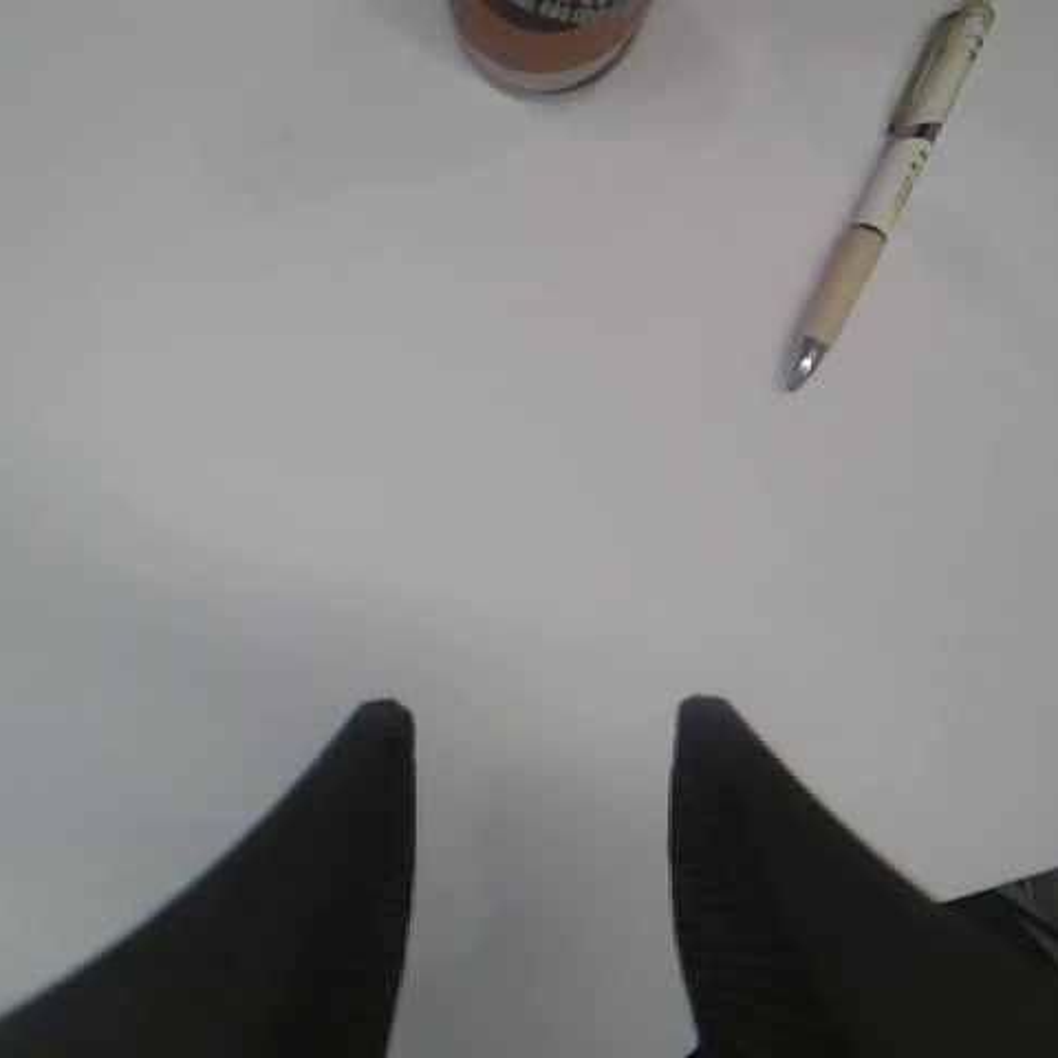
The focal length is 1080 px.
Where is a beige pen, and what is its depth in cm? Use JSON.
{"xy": [887, 195], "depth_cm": 33.5}
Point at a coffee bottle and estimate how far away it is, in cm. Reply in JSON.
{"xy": [552, 34], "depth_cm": 28.5}
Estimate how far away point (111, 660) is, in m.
0.294
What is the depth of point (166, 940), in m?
0.074
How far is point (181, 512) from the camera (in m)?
0.300
